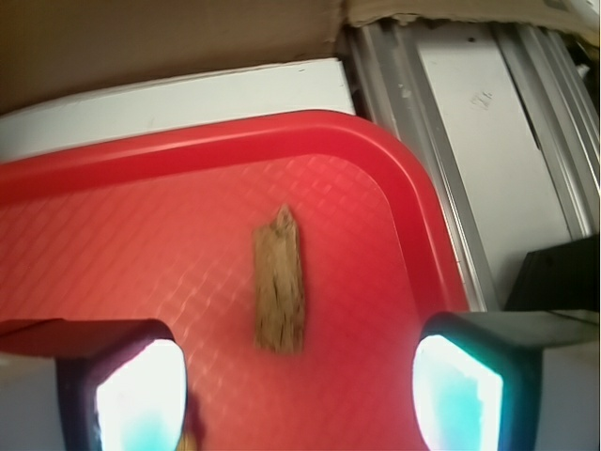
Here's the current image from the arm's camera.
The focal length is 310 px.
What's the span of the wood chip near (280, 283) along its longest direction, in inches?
about 2.5 inches
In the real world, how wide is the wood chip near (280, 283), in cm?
about 2.2 centimetres
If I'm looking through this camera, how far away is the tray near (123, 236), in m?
about 0.147 metres
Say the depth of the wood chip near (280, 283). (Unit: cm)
about 13.4 centimetres
